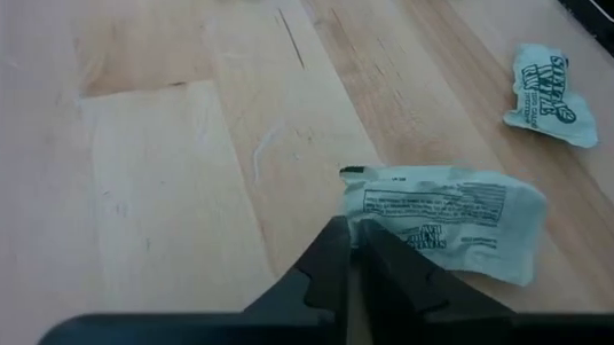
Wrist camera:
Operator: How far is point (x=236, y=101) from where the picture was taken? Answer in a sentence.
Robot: Along the camera's viewing axis, point (x=236, y=101) is 131 millimeters out.
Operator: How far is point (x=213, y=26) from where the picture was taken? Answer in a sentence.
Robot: Along the camera's viewing axis, point (x=213, y=26) is 147 millimeters out.
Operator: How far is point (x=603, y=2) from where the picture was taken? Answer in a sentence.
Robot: Along the camera's viewing axis, point (x=603, y=2) is 168 millimeters out.
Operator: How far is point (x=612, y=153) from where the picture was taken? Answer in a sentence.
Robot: Along the camera's viewing axis, point (x=612, y=153) is 141 millimeters out.
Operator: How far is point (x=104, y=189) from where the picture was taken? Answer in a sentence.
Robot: Along the camera's viewing axis, point (x=104, y=189) is 109 millimeters out.
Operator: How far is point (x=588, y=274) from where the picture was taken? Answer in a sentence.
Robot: Along the camera's viewing axis, point (x=588, y=274) is 115 millimeters out.
